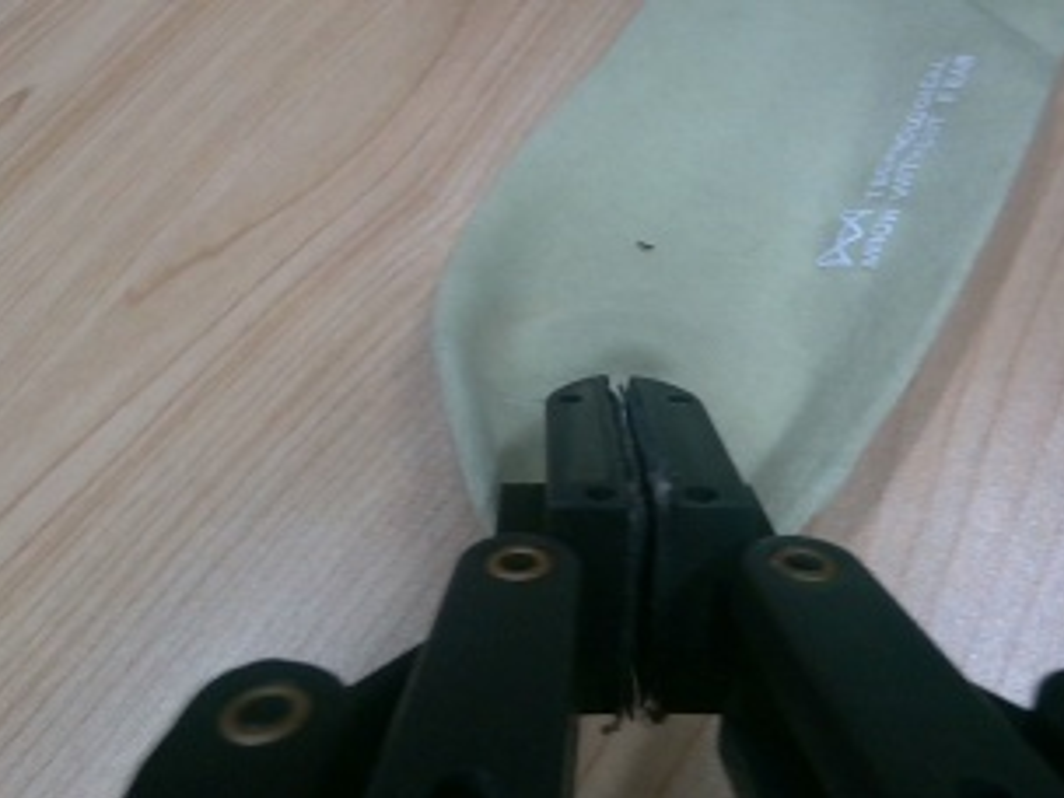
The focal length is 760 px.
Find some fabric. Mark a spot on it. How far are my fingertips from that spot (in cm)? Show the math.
Where the fingertips would meet: pixel (611, 471), depth ≈ 11.4 cm
Fabric: pixel (729, 232), depth ≈ 12.7 cm
Ahead = object depth − fingertip depth = 12.7 − 11.4 = 1.3 cm
Right of the fingertips ≈ 2.1 cm
Down from the fingertips ≈ -3.9 cm
Straight-line distance = √(ahead² + right² + down²) = √(1.3² + 2.1² + (-3.9)²) = 4.6 cm
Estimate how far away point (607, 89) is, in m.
0.142
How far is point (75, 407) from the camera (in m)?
0.127
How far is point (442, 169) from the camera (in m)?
0.141
